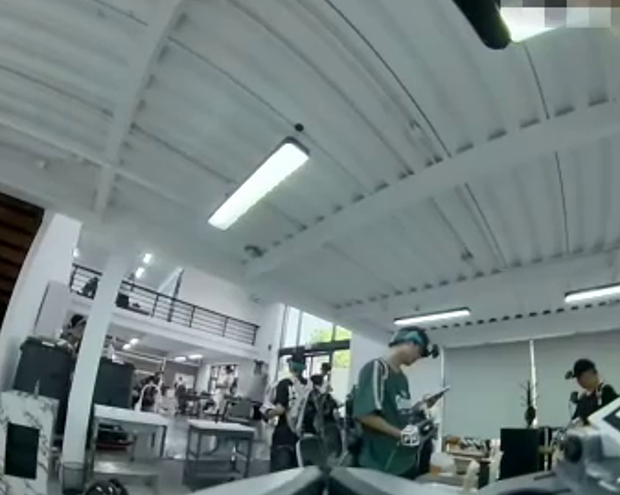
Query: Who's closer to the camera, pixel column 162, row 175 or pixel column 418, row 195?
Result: Pixel column 418, row 195.
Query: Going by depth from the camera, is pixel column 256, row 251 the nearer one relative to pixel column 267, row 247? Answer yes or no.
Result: Yes.
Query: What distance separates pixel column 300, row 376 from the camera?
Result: 8 feet.
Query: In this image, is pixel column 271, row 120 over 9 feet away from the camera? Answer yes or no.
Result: No.
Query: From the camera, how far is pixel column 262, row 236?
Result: 10 feet.
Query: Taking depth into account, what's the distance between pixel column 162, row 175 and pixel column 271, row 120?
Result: 4 feet.
